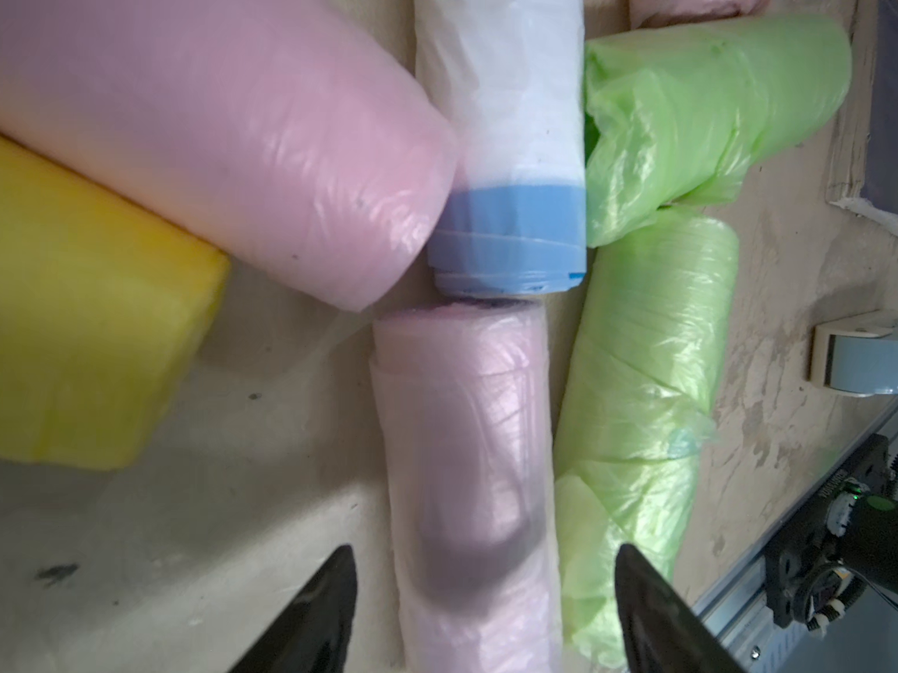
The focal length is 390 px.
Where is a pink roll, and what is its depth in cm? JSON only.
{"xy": [461, 360], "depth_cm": 9.1}
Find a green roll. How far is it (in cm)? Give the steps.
Pixel: (636, 425)
Edge pixels: (589, 657), (680, 206)
Size in the image = sqrt((680 - 589)^2 + (657 - 206)^2) = 460 px
Real size ≈ 14.4 cm
Depth = focal length * real size / size in the image = 390 * 14.4 / 460 = 12.2 cm
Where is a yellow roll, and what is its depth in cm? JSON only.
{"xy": [84, 289], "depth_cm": 5.6}
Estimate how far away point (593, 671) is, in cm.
19.6
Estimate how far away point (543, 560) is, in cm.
10.9
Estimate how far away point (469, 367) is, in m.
0.09
